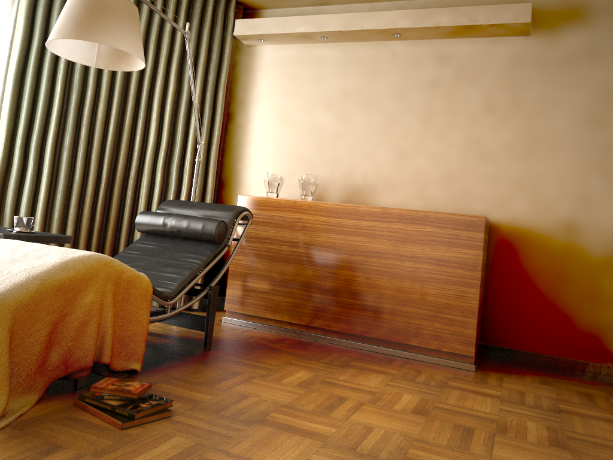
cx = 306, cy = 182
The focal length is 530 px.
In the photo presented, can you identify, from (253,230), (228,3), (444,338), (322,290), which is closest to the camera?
(444,338)

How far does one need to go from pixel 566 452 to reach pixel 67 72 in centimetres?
366

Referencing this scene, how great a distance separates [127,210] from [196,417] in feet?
7.69

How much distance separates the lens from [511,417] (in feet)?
7.42

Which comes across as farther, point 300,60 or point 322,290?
point 300,60

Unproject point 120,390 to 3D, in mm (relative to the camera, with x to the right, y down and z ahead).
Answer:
(-641, 716, 1817)

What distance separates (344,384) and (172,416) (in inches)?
36.2

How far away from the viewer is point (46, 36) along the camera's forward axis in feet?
12.3

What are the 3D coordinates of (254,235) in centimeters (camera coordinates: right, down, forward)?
(-36, 37, 367)

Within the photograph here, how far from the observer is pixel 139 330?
228 cm

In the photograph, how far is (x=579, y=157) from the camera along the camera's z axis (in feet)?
11.1

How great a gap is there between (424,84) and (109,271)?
2576 millimetres

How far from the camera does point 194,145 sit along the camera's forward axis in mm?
4064

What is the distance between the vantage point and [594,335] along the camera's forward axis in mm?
3214

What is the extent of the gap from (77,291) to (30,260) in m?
0.21

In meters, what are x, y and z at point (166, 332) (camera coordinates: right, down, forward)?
(-0.84, 0.90, 3.17)

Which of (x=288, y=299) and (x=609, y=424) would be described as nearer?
(x=609, y=424)

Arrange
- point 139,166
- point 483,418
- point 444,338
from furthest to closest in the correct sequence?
point 139,166, point 444,338, point 483,418

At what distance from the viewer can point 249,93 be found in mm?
4348

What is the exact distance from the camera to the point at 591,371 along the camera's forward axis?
10.5 ft

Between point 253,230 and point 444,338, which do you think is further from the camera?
point 253,230

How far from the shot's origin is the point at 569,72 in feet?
11.3

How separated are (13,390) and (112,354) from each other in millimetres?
444
